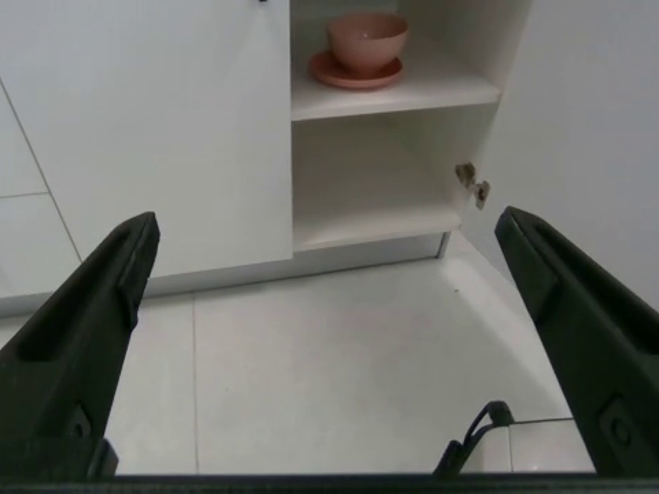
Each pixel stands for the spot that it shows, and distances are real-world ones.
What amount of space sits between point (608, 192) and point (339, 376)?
51.7 centimetres

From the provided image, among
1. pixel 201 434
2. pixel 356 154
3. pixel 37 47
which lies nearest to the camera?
pixel 37 47

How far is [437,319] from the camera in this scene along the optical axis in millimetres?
932

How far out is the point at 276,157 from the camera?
2.409 ft

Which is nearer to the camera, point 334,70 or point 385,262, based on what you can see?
point 334,70

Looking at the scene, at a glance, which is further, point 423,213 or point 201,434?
point 423,213

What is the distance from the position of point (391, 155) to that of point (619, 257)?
568 mm

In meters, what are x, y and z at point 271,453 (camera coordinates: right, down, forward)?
(-0.094, 0.333, 0.711)

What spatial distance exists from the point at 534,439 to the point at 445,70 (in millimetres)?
643

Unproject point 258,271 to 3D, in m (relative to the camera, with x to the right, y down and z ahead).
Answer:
(-0.153, 0.052, 0.958)

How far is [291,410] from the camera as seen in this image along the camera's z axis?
76.6cm

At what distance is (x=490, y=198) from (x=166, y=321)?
679 millimetres

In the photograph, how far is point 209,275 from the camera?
3.034ft

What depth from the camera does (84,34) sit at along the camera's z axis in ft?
1.826

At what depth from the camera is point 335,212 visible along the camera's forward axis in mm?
974

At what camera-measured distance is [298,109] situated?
725 millimetres

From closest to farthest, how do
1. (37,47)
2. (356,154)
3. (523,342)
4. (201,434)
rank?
(37,47) → (201,434) → (523,342) → (356,154)

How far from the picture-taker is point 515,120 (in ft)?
2.550

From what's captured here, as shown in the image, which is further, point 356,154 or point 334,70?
point 356,154

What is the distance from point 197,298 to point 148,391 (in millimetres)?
223

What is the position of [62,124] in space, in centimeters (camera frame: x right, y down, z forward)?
(-38.3, -17.7, 61.9)

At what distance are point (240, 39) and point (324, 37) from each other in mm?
413

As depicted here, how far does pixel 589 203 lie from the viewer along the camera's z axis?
68.9cm
